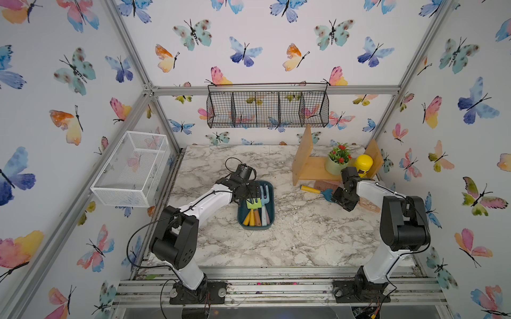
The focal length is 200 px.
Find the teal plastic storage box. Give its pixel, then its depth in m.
(243, 210), 0.958 m
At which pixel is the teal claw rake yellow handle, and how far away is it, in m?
(252, 213), 0.921 m
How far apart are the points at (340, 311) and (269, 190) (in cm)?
55.1
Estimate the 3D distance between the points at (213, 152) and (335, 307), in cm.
95.6
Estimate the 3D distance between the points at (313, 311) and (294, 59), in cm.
100.3
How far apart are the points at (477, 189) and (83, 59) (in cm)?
131.0
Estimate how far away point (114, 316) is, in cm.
70.9
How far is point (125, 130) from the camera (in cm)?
75.3
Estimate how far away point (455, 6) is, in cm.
69.7
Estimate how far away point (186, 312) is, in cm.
72.9
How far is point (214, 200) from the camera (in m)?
0.57
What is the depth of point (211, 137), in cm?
121.7
